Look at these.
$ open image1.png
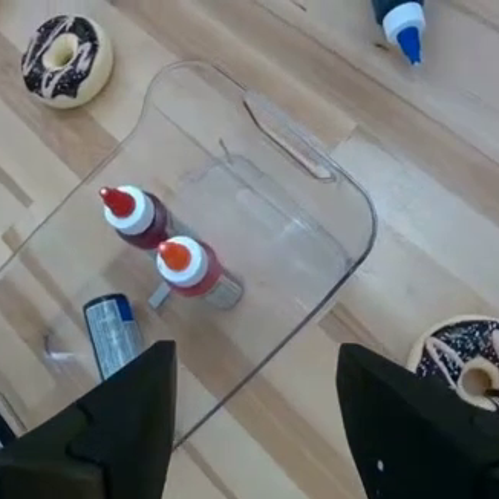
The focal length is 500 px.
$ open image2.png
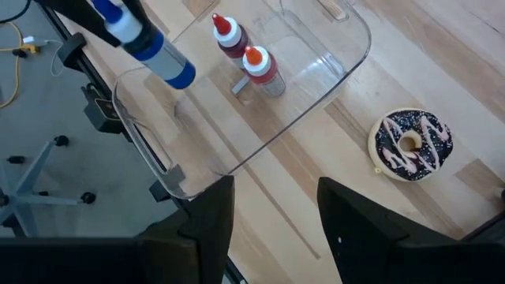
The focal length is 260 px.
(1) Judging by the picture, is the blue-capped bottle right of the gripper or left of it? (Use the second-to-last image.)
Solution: right
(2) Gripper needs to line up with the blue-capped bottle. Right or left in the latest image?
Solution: left
